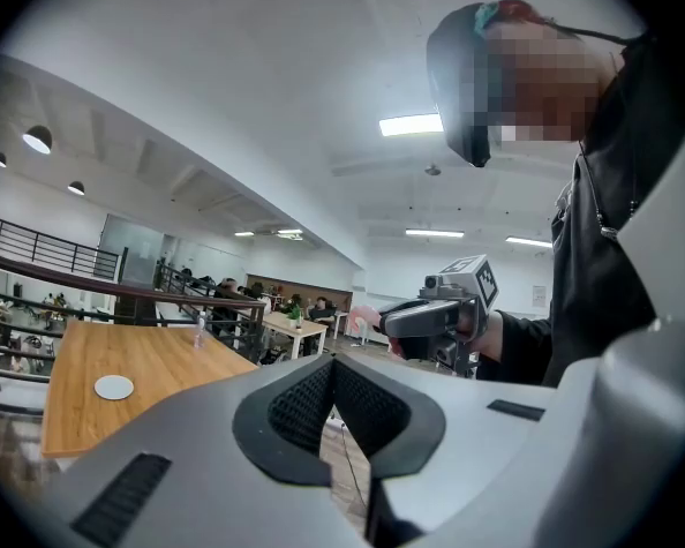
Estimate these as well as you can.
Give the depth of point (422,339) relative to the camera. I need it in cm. 20.6 centimeters, roughly.
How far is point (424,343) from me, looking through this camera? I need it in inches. The camera is 8.1 inches from point (424,343).
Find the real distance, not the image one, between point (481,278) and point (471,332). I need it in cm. 7.4 centimeters
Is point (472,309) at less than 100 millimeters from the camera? No
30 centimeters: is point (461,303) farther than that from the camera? No
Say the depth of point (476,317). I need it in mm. Approximately 190 millimeters.
